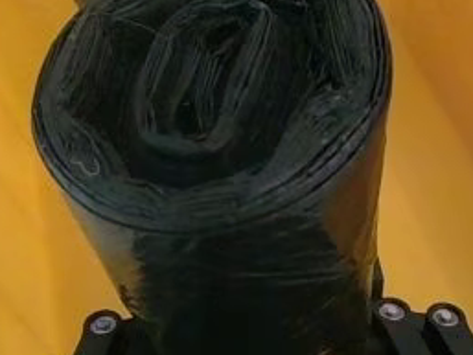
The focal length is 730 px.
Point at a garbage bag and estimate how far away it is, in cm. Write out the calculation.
Location: (208, 107)
Edges: (44, 158), (377, 185)
Size in the image = sqrt((377 - 44)**2 + (185 - 158)**2) = 334 px
Real size ~ 4.3 cm
Distance from the camera = focal length * real size / size in the image = 730 * 4.3 / 334 = 9.4 cm
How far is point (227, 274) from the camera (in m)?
0.09
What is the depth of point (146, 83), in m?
0.09
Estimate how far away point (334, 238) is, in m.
0.09
